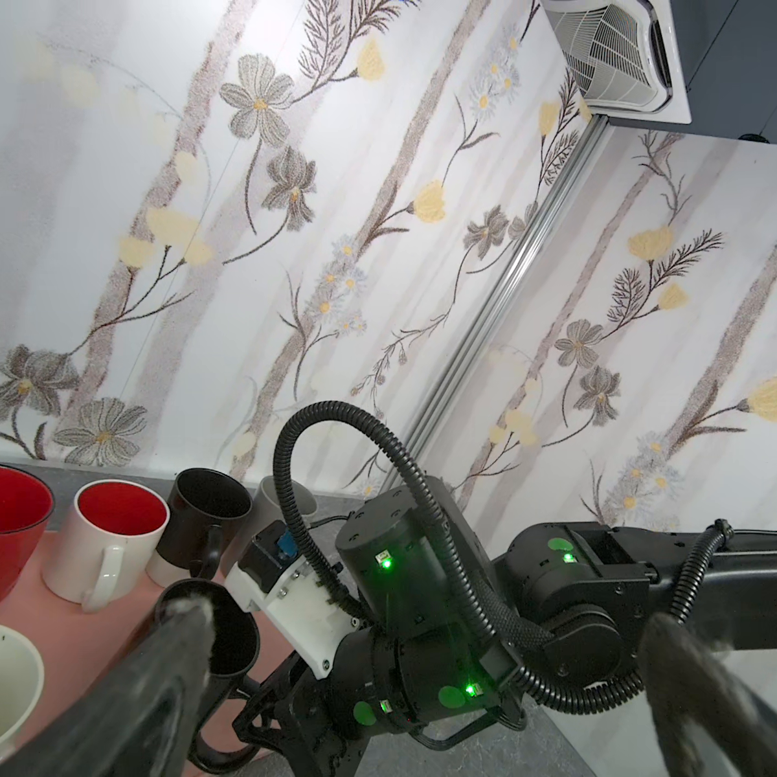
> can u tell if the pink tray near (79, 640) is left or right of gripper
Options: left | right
left
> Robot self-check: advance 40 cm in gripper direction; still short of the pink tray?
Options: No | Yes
No
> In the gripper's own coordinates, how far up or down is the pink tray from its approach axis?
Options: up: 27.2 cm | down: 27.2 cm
down: 27.2 cm
